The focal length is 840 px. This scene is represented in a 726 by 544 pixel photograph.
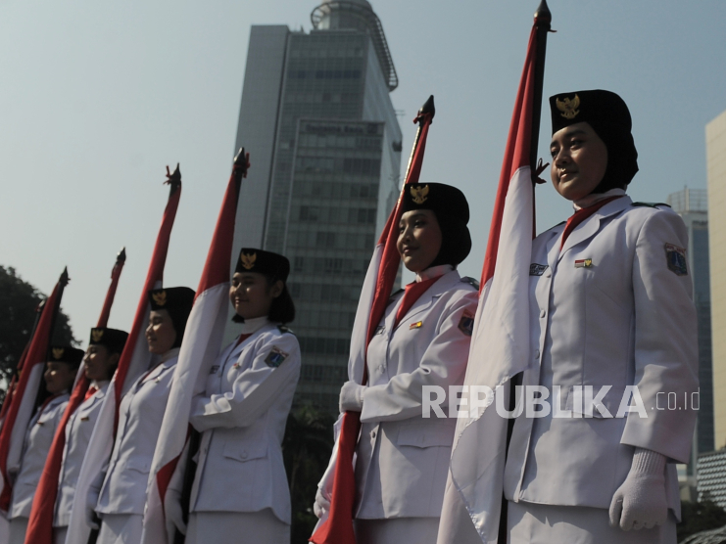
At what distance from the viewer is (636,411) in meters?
2.89

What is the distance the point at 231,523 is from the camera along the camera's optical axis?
5188mm

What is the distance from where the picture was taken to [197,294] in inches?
258

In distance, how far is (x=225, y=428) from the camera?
5.53m

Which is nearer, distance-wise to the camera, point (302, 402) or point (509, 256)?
point (509, 256)

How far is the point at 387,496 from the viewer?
4031mm

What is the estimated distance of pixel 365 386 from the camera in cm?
443

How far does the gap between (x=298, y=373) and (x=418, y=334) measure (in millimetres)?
1625

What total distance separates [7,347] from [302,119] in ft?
175

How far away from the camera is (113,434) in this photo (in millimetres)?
6851

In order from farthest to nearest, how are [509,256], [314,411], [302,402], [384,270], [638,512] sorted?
[302,402], [314,411], [384,270], [509,256], [638,512]

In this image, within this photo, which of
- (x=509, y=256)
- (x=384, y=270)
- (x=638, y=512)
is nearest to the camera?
(x=638, y=512)

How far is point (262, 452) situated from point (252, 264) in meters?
1.41

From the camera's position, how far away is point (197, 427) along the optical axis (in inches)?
220

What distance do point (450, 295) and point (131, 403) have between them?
10.4 feet

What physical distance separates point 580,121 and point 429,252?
54.1 inches

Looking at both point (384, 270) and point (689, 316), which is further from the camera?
point (384, 270)

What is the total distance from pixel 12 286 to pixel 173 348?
2574 cm

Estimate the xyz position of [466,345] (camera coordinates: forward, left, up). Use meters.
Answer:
(4.28, -0.53, -0.38)

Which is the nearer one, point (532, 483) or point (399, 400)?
point (532, 483)

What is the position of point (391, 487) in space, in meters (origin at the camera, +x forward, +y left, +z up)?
(4.03, -0.14, -1.04)

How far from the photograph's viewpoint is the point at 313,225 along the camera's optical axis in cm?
7703

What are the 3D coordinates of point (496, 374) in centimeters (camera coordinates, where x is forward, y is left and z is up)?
(334, -53, -41)
